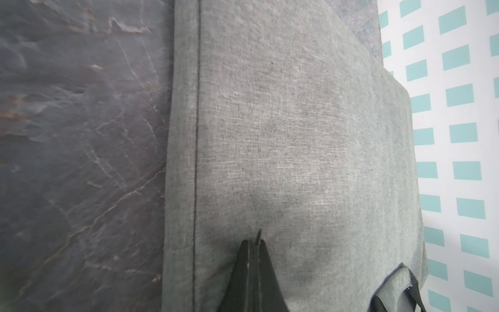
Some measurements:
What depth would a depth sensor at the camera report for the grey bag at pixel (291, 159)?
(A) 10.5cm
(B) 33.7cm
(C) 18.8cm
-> (A)
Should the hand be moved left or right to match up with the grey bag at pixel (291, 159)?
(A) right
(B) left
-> (A)
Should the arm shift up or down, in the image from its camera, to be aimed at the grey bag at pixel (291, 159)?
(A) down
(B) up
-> (B)
